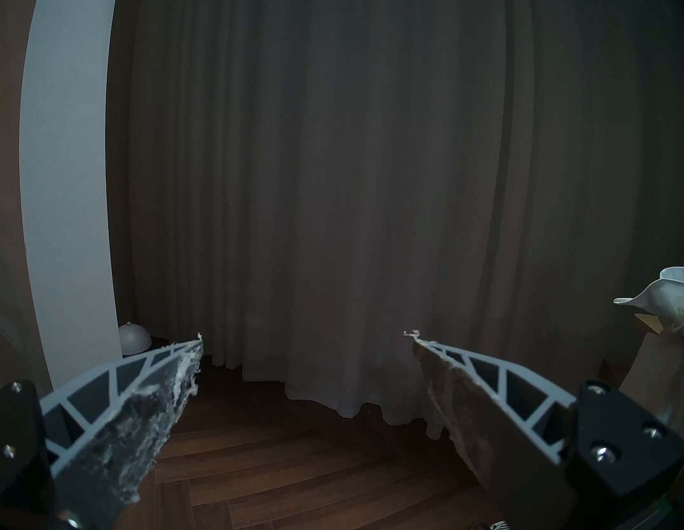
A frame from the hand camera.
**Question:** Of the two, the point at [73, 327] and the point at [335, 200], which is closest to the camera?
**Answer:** The point at [73, 327].

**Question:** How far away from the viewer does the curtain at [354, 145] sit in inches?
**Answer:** 42.8 inches.

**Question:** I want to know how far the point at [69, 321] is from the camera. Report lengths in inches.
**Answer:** 23.4 inches.

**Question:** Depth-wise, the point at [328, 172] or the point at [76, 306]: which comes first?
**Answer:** The point at [76, 306].

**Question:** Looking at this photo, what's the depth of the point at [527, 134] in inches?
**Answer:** 36.0 inches.

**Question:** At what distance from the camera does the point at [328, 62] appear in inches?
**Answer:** 41.6 inches.

